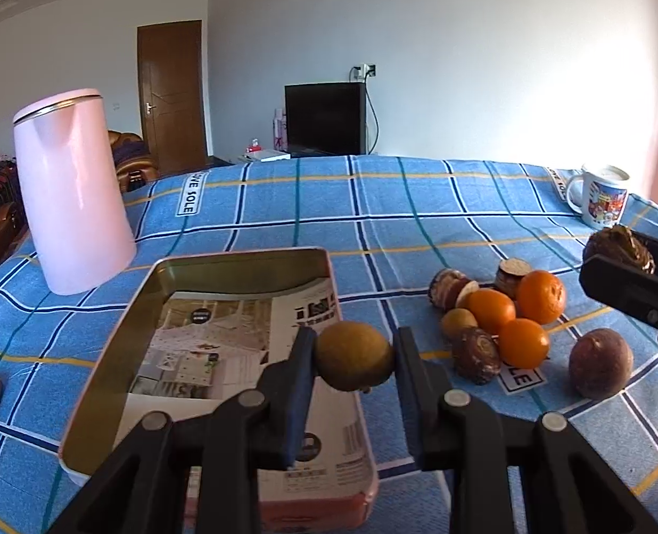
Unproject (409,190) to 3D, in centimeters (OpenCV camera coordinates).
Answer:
(11.4, -10.9, 44.7)

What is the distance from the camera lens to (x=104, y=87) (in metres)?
2.768

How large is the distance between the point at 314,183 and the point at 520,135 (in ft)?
3.639

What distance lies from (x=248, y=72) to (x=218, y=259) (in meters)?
3.137

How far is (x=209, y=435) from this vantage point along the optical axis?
66 millimetres

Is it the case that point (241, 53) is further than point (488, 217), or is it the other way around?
point (241, 53)

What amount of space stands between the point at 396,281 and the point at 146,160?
3.331 m

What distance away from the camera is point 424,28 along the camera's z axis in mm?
1210

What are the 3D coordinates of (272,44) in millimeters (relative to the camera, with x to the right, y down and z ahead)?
(-512, -1843, 2228)

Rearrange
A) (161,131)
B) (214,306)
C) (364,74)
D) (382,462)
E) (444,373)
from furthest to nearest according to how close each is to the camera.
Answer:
(161,131)
(364,74)
(214,306)
(382,462)
(444,373)

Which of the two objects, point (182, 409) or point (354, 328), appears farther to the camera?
point (182, 409)

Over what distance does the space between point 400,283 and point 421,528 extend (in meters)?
0.214

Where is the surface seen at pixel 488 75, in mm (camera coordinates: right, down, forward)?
(664, -814, 1085)

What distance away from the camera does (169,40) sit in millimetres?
3050

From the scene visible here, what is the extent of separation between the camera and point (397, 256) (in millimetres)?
341

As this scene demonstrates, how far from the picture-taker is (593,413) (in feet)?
0.484

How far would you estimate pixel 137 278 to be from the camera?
0.315 m

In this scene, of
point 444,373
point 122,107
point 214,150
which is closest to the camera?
point 444,373

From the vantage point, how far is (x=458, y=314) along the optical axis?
0.225m

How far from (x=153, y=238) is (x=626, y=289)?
472 mm

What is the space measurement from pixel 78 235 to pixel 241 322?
21.8 centimetres

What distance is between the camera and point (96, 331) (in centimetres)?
23.6
